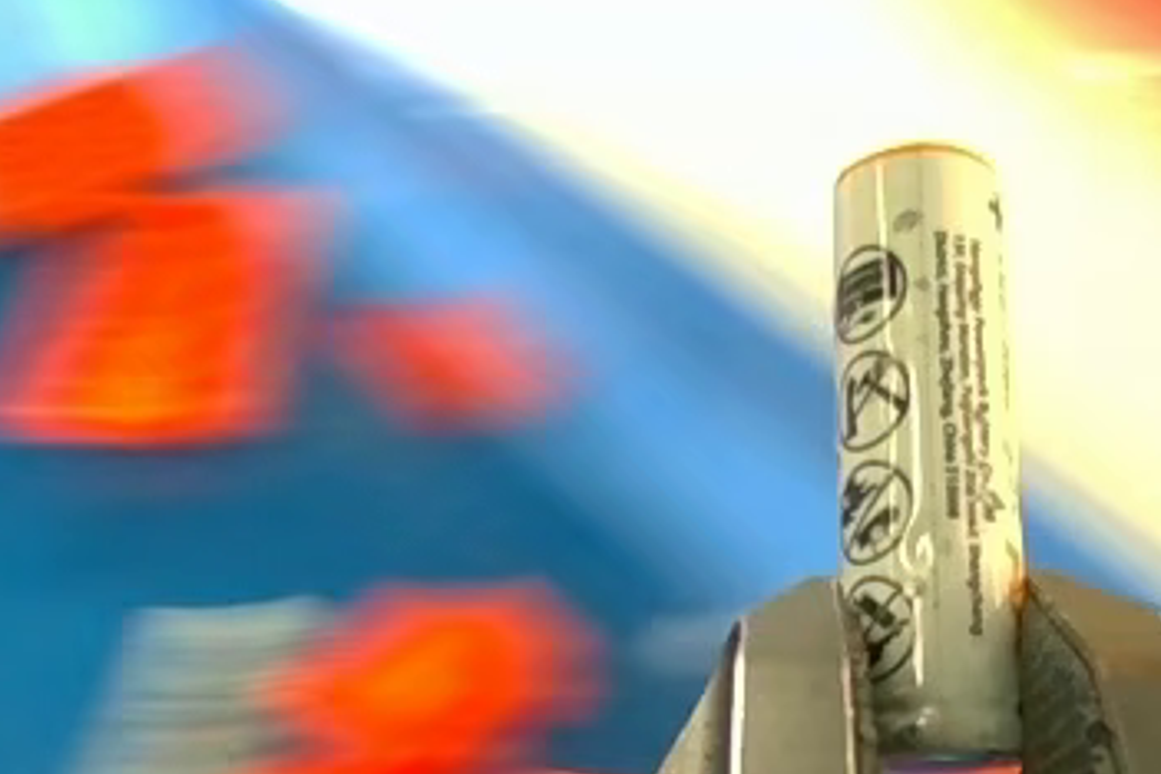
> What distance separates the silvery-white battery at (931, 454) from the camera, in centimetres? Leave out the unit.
9.9
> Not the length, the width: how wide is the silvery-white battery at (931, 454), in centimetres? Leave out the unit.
1.3
